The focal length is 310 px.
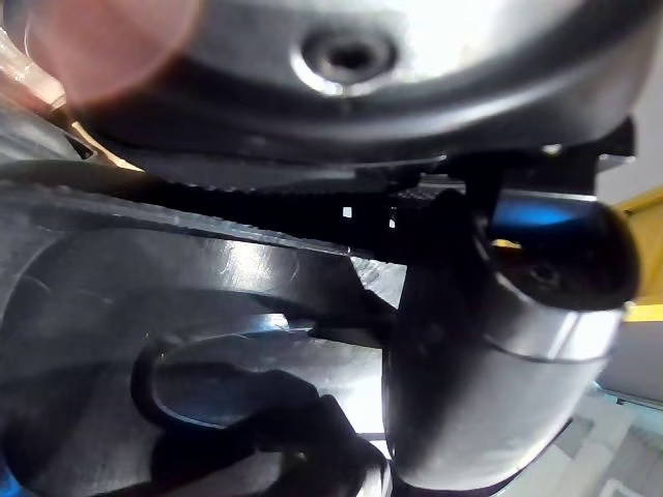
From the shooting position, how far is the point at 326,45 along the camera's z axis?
0.038 m

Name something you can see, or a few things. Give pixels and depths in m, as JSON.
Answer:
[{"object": "glossy housing", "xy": [156, 301], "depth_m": 0.108}]

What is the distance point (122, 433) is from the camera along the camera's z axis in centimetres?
11.2

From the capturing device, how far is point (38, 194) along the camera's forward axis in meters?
0.074

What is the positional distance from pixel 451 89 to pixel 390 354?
0.221 ft

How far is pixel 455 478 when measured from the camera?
7.2cm

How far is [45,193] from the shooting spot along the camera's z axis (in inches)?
2.88

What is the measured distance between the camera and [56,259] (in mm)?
91

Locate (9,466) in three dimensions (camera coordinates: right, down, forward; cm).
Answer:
(-10.1, 6.1, 8.9)

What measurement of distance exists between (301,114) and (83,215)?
0.258ft

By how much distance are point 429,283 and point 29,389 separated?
0.374 ft

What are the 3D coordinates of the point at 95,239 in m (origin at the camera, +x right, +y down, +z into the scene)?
(-0.076, -0.008, 0.094)

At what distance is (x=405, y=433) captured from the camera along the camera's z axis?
7.5 cm

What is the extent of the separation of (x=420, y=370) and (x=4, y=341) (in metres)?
0.105

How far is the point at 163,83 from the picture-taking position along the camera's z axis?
0.044 meters

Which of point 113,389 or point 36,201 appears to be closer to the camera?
point 36,201

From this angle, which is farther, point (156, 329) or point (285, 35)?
point (156, 329)

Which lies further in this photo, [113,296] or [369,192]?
[113,296]
